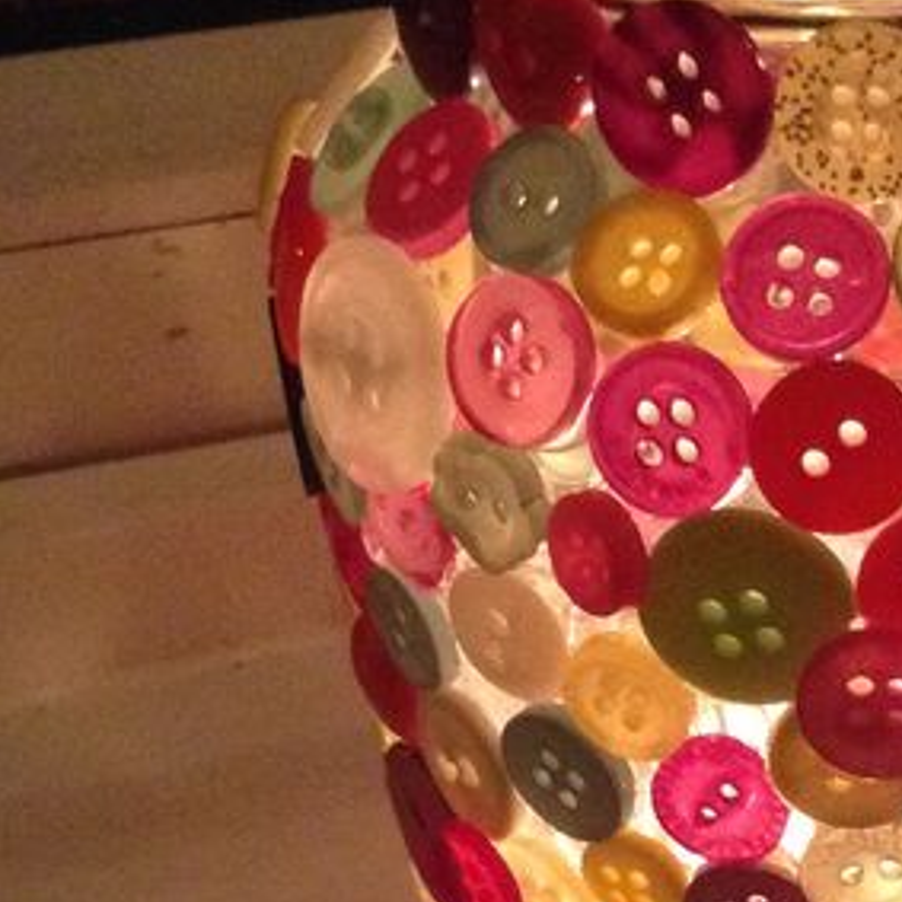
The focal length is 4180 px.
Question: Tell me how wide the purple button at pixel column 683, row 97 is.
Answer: 0.016 m

